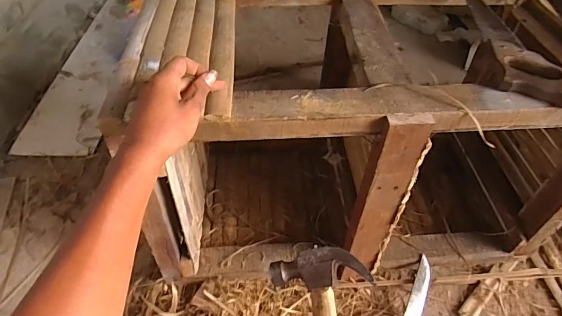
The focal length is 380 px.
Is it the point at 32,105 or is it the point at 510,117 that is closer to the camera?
the point at 510,117

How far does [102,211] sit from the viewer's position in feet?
1.057

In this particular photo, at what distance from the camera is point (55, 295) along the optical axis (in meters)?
0.280

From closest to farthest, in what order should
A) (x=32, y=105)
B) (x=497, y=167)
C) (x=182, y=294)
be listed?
1. (x=182, y=294)
2. (x=497, y=167)
3. (x=32, y=105)

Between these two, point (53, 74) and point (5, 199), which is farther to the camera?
point (53, 74)

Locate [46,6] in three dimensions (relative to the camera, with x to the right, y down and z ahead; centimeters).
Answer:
(-81.8, -53.3, 133.0)

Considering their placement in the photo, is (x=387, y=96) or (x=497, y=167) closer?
(x=387, y=96)

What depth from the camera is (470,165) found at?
92.6 centimetres

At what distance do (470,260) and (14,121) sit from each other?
122.6cm

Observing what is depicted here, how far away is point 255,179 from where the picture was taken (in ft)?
3.226

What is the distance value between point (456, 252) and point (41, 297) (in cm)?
76.7

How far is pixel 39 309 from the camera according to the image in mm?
272

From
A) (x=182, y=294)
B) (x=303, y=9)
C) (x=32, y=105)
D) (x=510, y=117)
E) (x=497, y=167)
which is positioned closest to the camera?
(x=510, y=117)

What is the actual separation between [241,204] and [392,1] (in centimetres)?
57.0

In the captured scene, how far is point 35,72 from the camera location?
119.4cm

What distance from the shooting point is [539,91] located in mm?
486

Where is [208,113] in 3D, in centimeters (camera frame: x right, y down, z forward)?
(-8.8, -5.6, 46.3)

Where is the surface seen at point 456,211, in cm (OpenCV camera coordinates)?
(45.4, 13.6, 96.0)

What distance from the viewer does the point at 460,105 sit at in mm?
479

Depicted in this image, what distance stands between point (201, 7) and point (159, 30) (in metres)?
0.093

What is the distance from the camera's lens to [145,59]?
0.525m

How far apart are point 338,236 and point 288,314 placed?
19.4 cm

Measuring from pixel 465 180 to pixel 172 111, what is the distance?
2.644ft
